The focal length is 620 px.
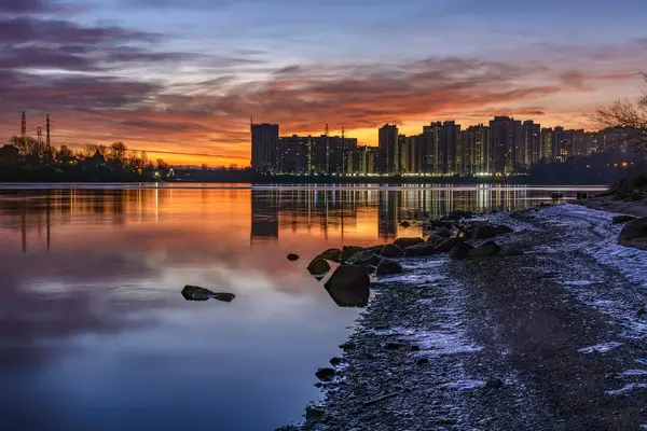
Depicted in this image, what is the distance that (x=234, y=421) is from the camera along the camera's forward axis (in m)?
9.48

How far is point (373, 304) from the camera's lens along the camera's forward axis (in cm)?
1659

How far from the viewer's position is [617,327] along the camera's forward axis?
1143 cm

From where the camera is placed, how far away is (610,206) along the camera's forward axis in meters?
43.1

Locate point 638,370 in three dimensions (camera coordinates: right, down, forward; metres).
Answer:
(4.53, 2.22, 8.96)

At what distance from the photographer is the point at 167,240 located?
36.8 m

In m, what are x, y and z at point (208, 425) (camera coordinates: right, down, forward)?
(-1.72, 3.15, 9.37)

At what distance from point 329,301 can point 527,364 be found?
8.75 m

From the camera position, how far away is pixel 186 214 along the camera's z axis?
204 feet

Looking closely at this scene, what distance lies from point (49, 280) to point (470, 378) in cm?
1753

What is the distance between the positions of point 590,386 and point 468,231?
84.3 feet

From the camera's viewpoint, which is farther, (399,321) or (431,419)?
(399,321)

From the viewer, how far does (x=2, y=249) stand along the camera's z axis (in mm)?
31125

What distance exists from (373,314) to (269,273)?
371 inches

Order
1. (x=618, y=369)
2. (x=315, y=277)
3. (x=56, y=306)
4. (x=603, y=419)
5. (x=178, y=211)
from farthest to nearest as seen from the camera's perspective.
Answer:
(x=178, y=211) > (x=315, y=277) > (x=56, y=306) > (x=618, y=369) > (x=603, y=419)

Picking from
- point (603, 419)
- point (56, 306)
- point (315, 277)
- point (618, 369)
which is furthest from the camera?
point (315, 277)

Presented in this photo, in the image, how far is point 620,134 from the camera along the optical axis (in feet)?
131

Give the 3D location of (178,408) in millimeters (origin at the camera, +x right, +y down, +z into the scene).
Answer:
(-2313, 3086, 9945)

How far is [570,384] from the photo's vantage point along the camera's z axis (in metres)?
8.77

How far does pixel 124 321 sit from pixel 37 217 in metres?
42.6

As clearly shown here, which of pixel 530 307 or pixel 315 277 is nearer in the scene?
pixel 530 307

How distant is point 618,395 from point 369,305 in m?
8.94

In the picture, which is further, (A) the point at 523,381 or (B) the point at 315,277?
(B) the point at 315,277
